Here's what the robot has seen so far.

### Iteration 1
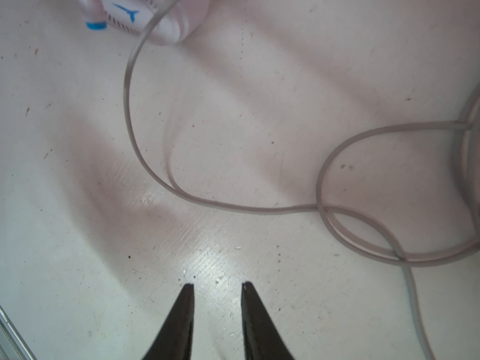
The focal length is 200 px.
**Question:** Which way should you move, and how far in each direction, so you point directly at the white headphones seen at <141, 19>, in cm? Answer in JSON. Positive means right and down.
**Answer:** {"right_cm": -5.0, "down_cm": -11.7}

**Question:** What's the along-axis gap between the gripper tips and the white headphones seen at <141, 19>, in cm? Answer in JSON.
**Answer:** {"result_cm": 10.9}


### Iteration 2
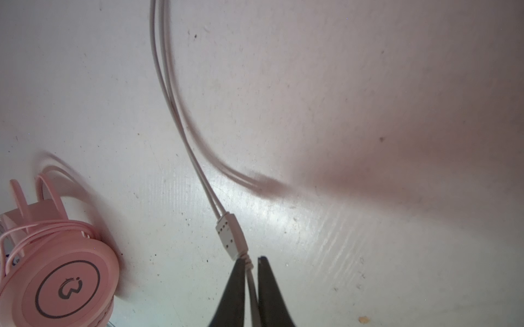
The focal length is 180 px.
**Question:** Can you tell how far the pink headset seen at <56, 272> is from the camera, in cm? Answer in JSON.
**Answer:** {"result_cm": 20.1}

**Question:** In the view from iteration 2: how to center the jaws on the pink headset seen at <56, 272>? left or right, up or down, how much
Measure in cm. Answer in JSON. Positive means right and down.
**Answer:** {"right_cm": -21.2, "down_cm": 10.4}

